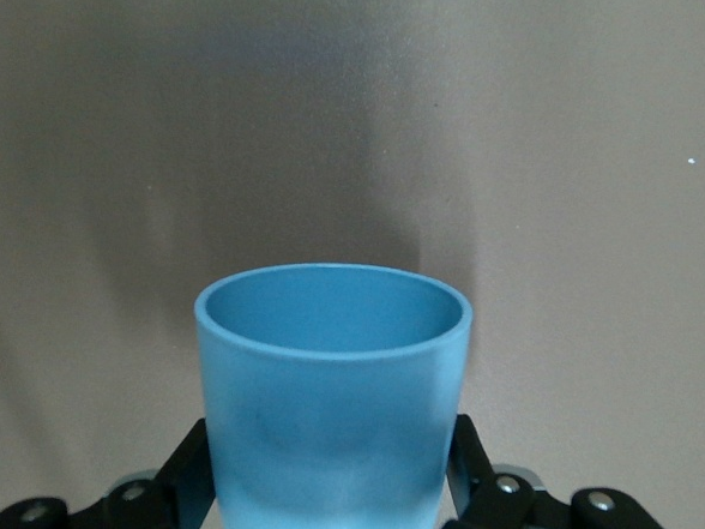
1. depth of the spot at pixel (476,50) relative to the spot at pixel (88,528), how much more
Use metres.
0.067 meters
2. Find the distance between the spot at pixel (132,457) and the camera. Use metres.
0.182 meters
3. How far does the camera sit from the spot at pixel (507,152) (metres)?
0.175 meters
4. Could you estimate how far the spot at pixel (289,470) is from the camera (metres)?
0.110 meters
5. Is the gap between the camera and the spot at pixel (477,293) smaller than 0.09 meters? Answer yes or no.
no
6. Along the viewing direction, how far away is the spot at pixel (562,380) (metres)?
0.182 meters
